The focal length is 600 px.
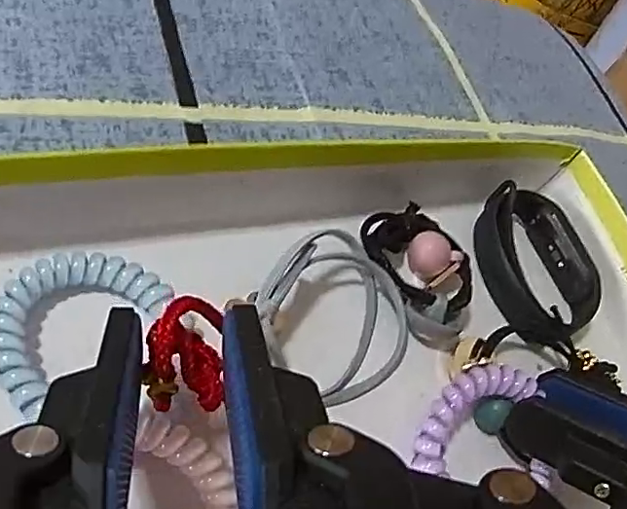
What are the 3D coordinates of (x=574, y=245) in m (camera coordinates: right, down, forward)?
(0.109, 0.000, 0.233)

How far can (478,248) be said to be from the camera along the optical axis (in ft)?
0.728

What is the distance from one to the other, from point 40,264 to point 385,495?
0.352 feet

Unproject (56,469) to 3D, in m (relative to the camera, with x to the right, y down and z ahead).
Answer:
(-0.033, 0.030, 0.072)

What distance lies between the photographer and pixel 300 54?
0.245 meters

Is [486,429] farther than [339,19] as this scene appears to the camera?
No

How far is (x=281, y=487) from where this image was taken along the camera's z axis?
0.077 metres

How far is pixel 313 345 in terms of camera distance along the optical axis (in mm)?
174

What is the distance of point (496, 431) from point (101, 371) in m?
0.134

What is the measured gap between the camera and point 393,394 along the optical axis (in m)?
0.177

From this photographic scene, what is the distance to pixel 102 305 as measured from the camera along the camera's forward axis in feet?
0.492

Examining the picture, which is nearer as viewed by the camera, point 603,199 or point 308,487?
point 308,487

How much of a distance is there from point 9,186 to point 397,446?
128mm

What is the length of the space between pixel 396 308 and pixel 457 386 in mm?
32

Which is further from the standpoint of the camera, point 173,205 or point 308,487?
point 173,205

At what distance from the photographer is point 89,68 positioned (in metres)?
0.192

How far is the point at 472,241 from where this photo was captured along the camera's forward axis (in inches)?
8.98
